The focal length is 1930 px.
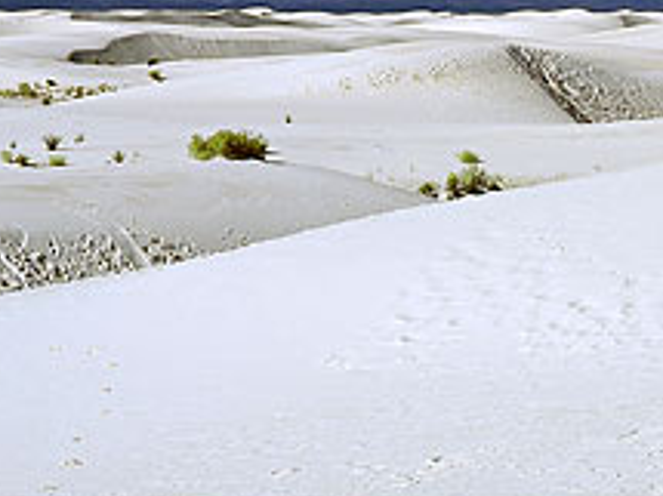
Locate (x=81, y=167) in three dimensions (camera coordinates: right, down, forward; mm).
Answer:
(-3220, -1033, 24802)

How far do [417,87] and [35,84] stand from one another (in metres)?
16.0

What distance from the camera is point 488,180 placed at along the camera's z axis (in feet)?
87.0

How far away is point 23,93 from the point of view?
4742cm

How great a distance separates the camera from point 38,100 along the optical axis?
4581 centimetres

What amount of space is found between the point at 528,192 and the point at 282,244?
2.14m

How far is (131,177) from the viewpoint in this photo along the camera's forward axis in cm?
2303

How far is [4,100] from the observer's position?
44688 millimetres

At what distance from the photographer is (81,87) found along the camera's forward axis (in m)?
51.8

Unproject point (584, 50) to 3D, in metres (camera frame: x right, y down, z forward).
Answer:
(5.91, -4.68, 46.67)

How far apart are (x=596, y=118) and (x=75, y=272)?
22.0 metres

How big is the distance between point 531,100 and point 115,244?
67.1 feet

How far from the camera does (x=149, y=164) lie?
2497 centimetres

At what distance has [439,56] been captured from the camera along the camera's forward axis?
41.5 meters

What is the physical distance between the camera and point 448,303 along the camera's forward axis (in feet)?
39.5

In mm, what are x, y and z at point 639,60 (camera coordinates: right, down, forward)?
(7061, -4370, 45857)
